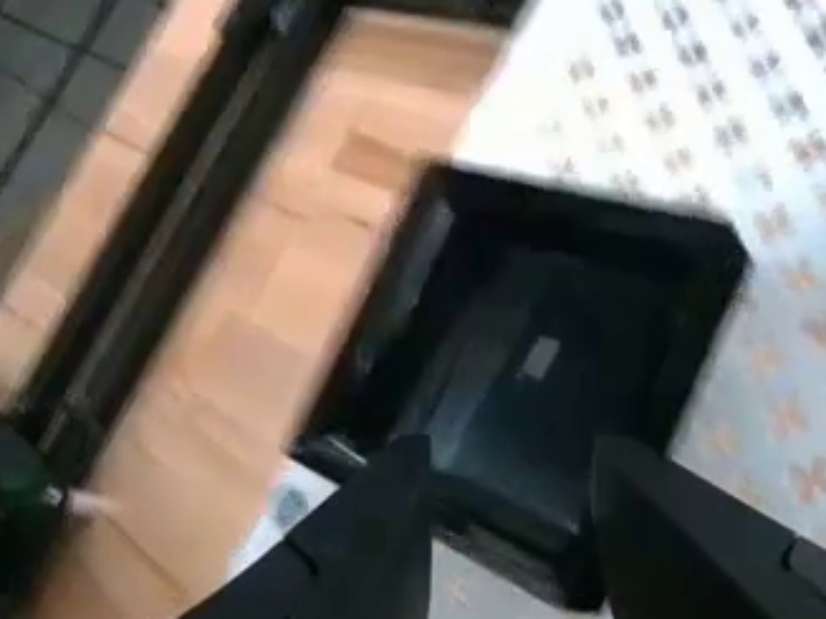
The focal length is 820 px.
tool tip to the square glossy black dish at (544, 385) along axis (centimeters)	2.9
